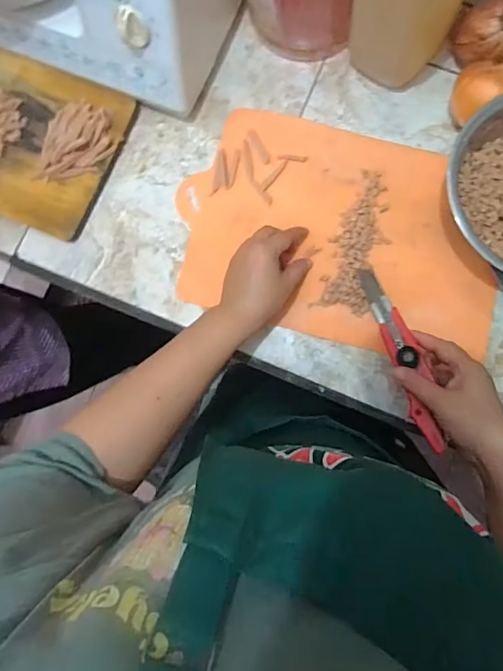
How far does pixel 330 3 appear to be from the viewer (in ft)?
1.36

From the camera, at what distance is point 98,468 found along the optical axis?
36.5 cm

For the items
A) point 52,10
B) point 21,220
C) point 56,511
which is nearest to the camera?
point 56,511

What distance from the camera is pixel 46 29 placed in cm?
46.7

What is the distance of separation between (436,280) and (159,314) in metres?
0.31

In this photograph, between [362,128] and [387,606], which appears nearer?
[387,606]

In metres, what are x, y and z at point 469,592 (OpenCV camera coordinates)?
(0.120, 0.135, 0.259)

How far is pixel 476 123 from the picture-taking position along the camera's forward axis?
0.39 m

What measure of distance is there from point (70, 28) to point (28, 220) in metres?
0.22

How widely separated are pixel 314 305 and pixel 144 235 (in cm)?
21.6

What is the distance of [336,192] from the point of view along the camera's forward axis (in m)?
0.49

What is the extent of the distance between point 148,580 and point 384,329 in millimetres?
305

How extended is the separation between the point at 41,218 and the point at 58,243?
0.04 meters

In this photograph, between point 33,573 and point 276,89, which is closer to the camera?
point 33,573

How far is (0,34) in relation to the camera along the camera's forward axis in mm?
505

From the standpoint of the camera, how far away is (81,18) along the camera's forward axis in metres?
0.44

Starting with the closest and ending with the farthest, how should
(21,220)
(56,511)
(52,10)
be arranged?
(56,511), (52,10), (21,220)

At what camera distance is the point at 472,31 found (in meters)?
0.41

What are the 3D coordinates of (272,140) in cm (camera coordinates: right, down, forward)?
(2.5, -23.2, 49.6)

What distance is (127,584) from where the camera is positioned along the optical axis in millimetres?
221

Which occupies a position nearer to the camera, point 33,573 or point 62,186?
point 33,573

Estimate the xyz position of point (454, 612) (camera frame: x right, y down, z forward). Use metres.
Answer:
(0.107, 0.140, 0.252)

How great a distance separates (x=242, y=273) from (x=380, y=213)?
0.585 feet
